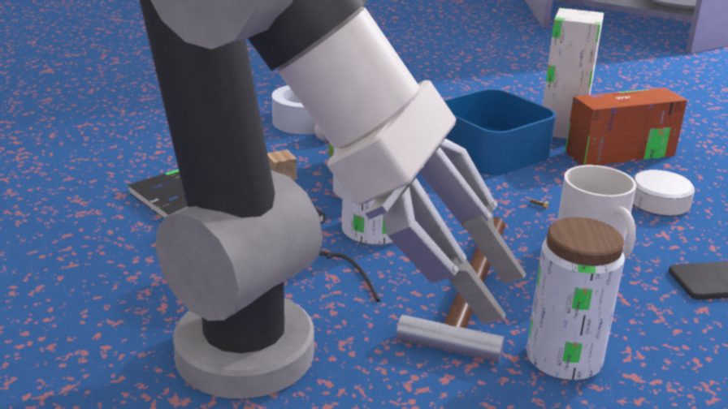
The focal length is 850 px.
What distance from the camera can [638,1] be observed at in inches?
86.04

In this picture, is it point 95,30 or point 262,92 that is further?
point 95,30

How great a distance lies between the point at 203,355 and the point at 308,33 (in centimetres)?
39.5

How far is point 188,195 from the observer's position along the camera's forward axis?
2.537ft

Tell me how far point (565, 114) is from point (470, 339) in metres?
0.631

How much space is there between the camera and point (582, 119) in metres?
1.303

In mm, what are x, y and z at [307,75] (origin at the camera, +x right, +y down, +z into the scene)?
(-37, -85, 563)

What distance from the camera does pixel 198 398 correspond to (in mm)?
820

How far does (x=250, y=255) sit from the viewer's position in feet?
2.477

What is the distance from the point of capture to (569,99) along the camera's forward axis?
54.34 inches

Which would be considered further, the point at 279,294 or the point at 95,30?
the point at 95,30

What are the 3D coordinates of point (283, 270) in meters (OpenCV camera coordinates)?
(-0.075, 0.062, 0.800)

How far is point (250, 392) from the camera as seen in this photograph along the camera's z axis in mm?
814

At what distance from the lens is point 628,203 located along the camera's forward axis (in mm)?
1022

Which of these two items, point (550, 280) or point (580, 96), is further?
point (580, 96)

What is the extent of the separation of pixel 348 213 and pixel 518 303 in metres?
0.243

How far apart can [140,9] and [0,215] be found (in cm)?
102.8
